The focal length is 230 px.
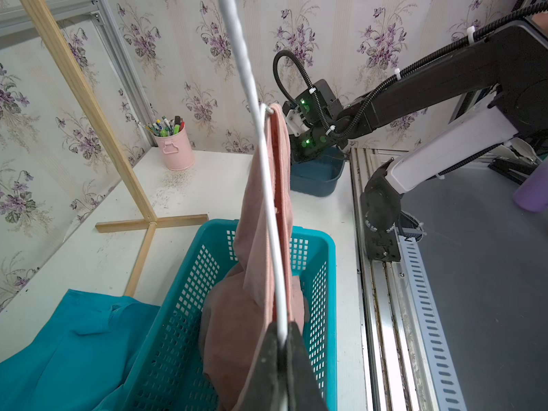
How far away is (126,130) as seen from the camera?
790 mm

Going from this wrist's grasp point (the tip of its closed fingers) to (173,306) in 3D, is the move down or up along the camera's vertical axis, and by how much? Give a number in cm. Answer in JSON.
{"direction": "down", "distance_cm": 9.7}

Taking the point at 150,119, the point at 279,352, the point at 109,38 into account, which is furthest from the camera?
the point at 150,119

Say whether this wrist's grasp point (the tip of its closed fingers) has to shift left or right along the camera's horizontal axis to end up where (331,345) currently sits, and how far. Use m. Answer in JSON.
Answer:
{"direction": "right", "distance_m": 0.074}

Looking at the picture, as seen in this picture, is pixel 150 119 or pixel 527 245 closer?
pixel 527 245

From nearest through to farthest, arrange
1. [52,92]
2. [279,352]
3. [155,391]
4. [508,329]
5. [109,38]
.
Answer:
[279,352] < [155,391] < [508,329] < [52,92] < [109,38]

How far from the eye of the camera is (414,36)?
1.840ft

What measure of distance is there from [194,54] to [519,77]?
0.73m

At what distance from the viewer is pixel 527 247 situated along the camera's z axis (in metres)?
0.50

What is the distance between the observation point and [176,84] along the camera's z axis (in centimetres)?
75.7

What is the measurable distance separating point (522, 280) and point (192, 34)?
0.97m

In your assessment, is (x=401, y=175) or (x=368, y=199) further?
(x=368, y=199)

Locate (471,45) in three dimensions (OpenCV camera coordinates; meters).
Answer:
(0.238, -0.181, 0.263)

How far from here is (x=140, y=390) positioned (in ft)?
1.02

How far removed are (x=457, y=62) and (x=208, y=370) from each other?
519 mm

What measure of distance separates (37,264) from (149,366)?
1.516 feet

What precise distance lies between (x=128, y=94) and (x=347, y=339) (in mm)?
909

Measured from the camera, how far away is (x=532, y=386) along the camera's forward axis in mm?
349

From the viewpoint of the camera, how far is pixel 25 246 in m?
0.55

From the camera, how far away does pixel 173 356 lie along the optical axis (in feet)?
1.20

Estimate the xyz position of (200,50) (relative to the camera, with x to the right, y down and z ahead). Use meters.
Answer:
(-0.211, -0.424, 0.677)

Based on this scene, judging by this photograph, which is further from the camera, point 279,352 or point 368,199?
point 368,199

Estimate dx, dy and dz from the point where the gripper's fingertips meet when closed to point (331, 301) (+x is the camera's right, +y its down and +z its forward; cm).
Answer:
(8.4, 8.8, 25.5)

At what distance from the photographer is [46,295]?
1.639 feet

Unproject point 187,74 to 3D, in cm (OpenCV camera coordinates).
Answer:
(-26.8, -38.6, 73.0)

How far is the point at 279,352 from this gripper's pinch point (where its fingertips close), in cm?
1.5

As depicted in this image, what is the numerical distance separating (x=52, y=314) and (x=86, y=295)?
0.196 ft
